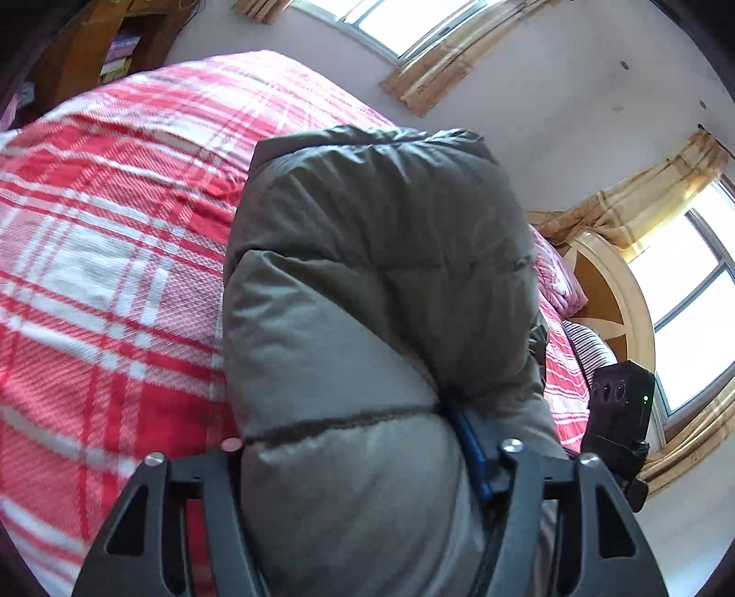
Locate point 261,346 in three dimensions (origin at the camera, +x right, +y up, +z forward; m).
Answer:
(-0.032, -0.008, 0.081)

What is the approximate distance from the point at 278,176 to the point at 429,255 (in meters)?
0.065

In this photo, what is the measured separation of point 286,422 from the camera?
7.0 centimetres

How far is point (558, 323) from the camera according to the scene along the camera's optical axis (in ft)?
3.291

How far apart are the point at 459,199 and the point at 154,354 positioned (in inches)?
5.51

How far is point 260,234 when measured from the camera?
0.308 feet

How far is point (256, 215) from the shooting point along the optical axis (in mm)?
97

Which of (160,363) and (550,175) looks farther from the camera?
(550,175)

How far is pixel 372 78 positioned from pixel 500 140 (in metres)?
1.097

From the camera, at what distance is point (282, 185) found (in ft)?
0.311

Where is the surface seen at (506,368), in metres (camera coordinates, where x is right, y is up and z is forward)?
(0.055, -0.020, 0.102)

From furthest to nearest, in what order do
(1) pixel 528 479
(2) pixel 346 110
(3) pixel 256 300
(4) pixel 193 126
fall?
(2) pixel 346 110, (4) pixel 193 126, (3) pixel 256 300, (1) pixel 528 479

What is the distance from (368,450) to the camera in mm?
69

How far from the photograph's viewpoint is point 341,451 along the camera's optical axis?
2.64 inches

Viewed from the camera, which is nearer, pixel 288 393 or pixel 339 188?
pixel 288 393

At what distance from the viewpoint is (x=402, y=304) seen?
0.101m

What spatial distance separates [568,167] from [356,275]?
2272mm
